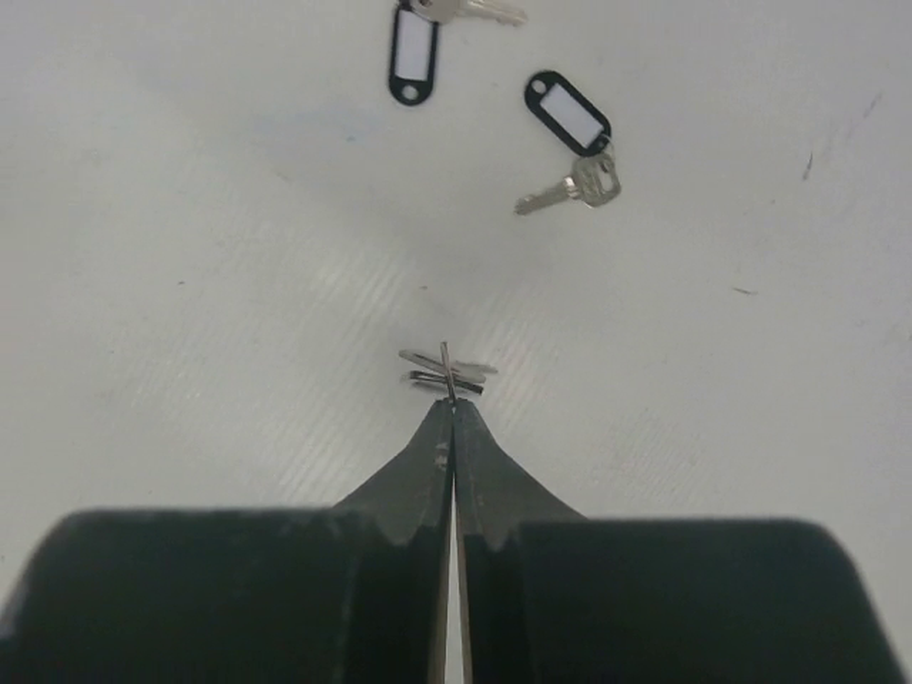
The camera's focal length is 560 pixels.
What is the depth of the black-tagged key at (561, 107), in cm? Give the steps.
Physical size ~ 4.8 cm
Opposite edges: (531, 78), (605, 149)
Size in the image = sqrt((605 - 531)**2 + (149 - 78)**2) = 103 px
Depth = focal length * physical size / size in the image = 560 * 4.8 / 103 = 26.1 cm
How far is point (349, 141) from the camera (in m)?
0.260
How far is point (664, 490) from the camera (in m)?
0.288
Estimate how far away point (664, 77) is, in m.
0.265
